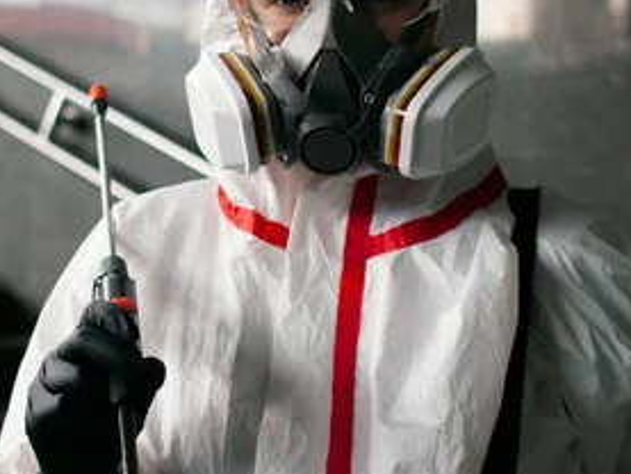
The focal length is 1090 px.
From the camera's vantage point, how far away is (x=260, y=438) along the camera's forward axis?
896 mm

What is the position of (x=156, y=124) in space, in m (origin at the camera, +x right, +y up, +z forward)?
(-0.41, 0.29, 2.78)

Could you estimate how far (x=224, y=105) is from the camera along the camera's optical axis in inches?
36.3

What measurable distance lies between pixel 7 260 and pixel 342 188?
2.27 meters

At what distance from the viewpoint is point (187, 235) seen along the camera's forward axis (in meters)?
1.01

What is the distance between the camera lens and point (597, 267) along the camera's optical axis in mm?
977

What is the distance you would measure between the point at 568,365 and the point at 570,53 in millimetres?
1507

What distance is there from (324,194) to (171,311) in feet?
0.56

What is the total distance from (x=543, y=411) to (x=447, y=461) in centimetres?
12

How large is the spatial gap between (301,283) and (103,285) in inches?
6.6

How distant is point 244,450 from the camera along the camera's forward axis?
91cm

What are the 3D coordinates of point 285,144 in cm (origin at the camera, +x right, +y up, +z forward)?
(-3, 8, 95)

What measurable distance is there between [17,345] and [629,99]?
1.67 metres

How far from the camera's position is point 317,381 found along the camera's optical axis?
2.96ft

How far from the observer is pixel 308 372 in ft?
2.97

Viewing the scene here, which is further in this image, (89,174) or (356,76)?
(89,174)

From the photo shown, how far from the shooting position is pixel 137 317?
96 centimetres

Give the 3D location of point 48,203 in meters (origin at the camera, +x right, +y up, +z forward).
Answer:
(-0.74, 0.09, 2.98)

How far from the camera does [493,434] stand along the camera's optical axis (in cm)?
87

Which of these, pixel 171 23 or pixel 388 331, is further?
pixel 171 23

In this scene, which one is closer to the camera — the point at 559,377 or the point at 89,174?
the point at 559,377
